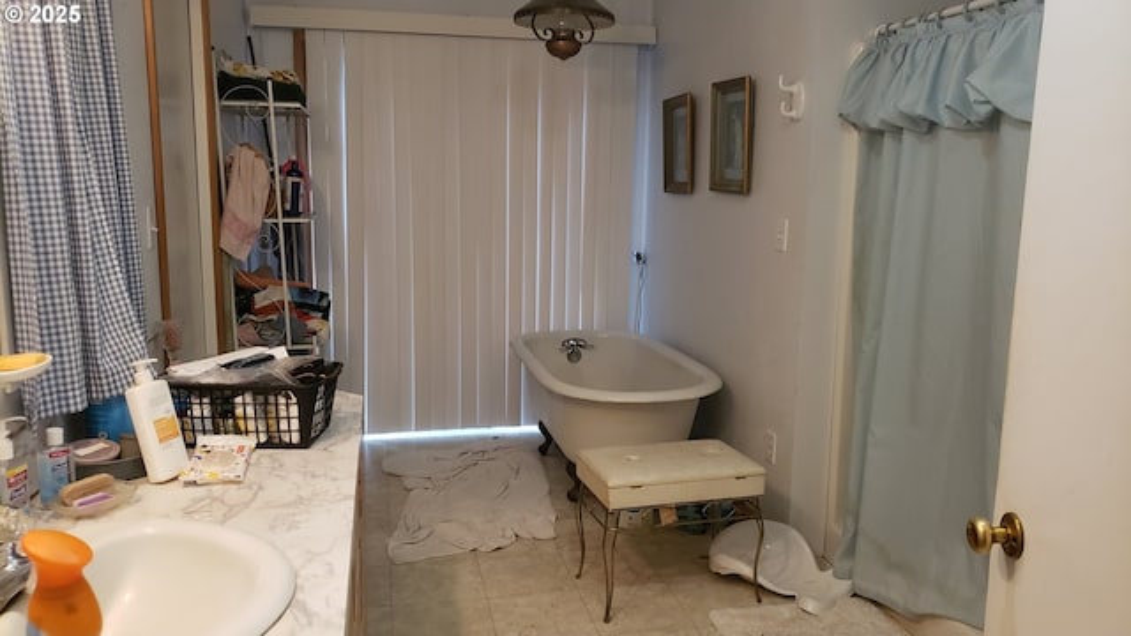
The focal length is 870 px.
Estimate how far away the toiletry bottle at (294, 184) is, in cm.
400.8
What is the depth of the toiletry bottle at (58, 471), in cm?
159.6
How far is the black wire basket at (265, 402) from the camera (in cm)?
194.0
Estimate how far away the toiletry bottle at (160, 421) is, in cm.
173.7
